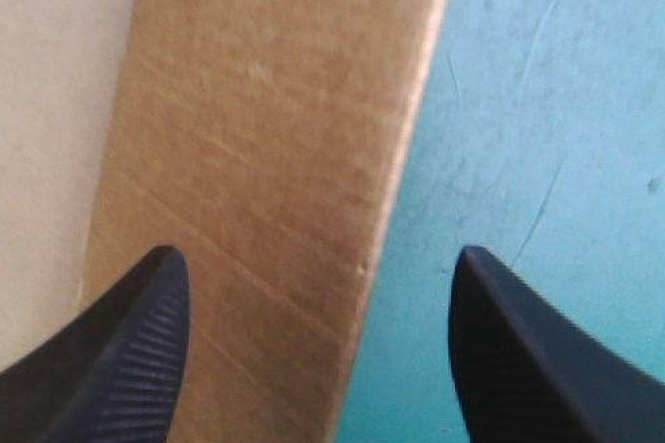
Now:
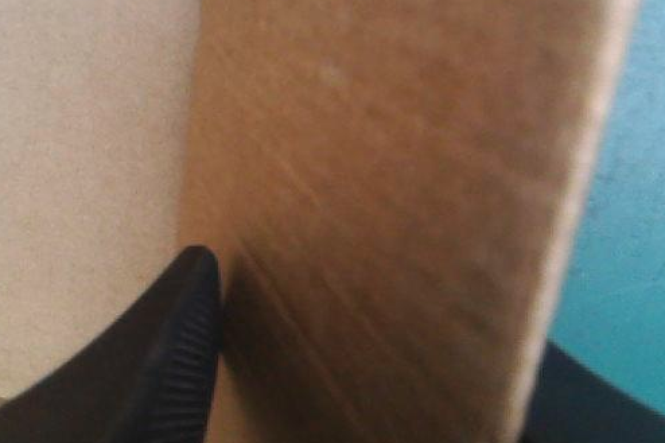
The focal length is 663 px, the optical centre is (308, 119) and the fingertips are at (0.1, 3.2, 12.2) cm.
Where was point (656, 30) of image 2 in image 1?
[504, 84]
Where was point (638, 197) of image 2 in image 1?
[492, 211]
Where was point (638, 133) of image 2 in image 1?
[491, 162]
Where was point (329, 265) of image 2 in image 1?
[253, 199]
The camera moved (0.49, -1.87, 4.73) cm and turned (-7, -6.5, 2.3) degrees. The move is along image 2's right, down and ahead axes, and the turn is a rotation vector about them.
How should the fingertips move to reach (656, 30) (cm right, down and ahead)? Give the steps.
Same point in image 1: (504, 84)
Lens distortion: small
Without the rotation = (504, 84) rotated by (7, 6.5, -2.3) degrees = (589, -11)
Disparity in x = 589 − 656 = -67 px
Pixels from centre = 589 − 308 = 281 px
Depth = (focal length × move right − pixels from centre × move ahead) ÷ disparity = (663 × 0.49 − 281 × 4.73) ÷ (-67) = (324.87 − 1329.13) ÷ (-67) = -1004.26 ÷ (-67) = 15.0 cm
Right of the camera = (x − centre x) × depth ÷ focal length = (656 − 308) × 15.0 ÷ 663 = 7.9 cm
Down from the camera = (y − centre y) × depth ÷ focal length = (30 − 119) × 15.0 ÷ 663 = -2.0 cm
Offset = (right, down, depth) − fingertips = (7.9, -2.0, 15.0) − (0.1, 3.2, 12.2) = (7.8, -5.2, 2.8) cm
Between the fingers? no
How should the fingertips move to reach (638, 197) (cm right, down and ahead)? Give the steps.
Same point in image 1: (492, 211)
Lens distortion: small
Without the rotation = (492, 211) rotated by (7, 6.5, -2.3) degrees = (576, 122)
Disparity in y = 122 − 197 = -75 px
Pixels from centre = 122 − 119 = 3 px
Depth = (focal length × move down − pixels from centre × move ahead) ÷ disparity = (663 × (-1.87) − 3 × 4.73) ÷ (-75) = (-1239.81 − 14.19) ÷ (-75) = -1254 ÷ (-75) = 16.7 cm
Right of the camera = (x − centre x) × depth ÷ focal length = (638 − 308) × 16.7 ÷ 663 = 8.3 cm
Down from the camera = (y − centre y) × depth ÷ focal length = (197 − 119) × 16.7 ÷ 663 = 2.0 cm
Offset = (right, down, depth) − fingertips = (8.3, 2.0, 16.7) − (0.1, 3.2, 12.2) = (8.2, -1.2, 4.5) cm
Between the fingers? no
